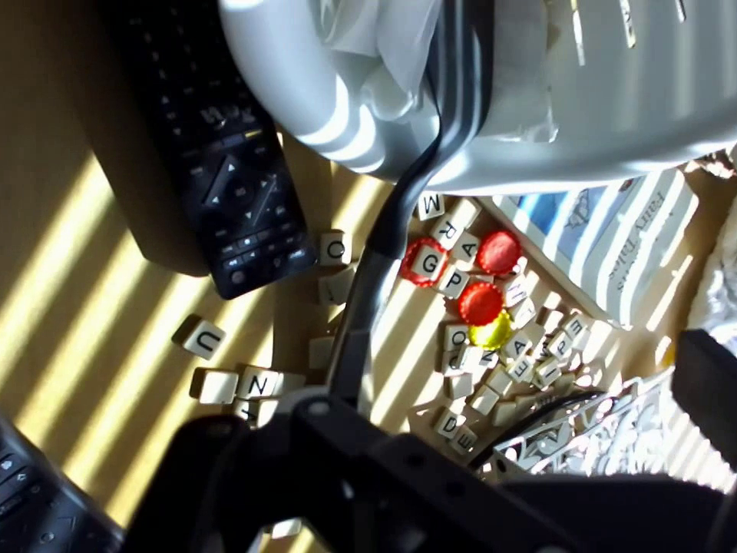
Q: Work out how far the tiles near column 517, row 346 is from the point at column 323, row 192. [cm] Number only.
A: 19
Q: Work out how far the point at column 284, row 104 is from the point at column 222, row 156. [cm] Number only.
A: 4
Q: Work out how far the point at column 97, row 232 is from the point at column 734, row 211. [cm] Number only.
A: 51
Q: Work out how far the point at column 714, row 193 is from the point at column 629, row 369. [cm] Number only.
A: 18
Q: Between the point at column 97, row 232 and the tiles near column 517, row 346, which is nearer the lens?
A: point at column 97, row 232
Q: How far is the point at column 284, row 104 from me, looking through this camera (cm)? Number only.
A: 26
